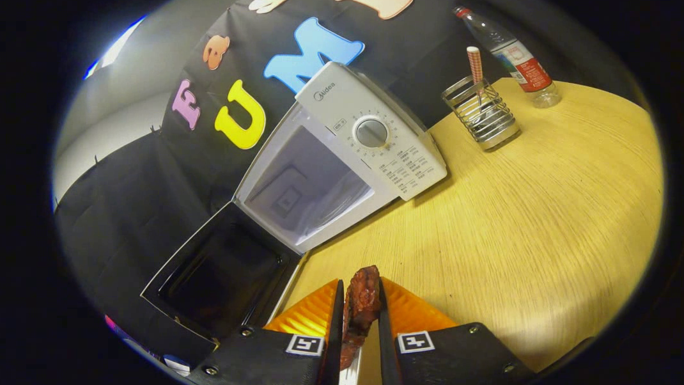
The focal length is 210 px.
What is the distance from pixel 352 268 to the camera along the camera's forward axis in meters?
0.294

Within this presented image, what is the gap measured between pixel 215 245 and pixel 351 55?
2.303 feet

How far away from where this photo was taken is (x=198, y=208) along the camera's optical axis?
1.026m

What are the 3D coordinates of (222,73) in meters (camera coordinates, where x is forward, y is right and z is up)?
(0.727, -0.598, 0.660)

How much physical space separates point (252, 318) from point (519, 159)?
1.663 feet

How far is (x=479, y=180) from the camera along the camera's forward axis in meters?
0.215

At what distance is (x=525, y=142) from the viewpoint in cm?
18.1

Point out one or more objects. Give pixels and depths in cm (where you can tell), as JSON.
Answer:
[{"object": "plastic bottle", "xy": [513, 55]}, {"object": "wire holder", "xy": [482, 116]}, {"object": "wooden table", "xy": [520, 215], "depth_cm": 13.0}, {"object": "white microwave", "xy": [371, 132], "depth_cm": 24.4}]

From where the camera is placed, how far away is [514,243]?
0.381ft

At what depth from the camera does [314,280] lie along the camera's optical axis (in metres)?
0.356

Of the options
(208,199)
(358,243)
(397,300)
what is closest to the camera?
(397,300)

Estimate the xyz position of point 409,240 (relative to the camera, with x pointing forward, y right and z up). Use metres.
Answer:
(0.243, 0.083, -0.069)

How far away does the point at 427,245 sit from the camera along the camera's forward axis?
0.208m

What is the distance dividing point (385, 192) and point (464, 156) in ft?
0.472

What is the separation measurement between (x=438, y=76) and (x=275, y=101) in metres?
0.600

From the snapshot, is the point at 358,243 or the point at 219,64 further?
the point at 219,64

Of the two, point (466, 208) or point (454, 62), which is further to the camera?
point (454, 62)

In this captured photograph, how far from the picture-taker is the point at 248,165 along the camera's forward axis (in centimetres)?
91.8
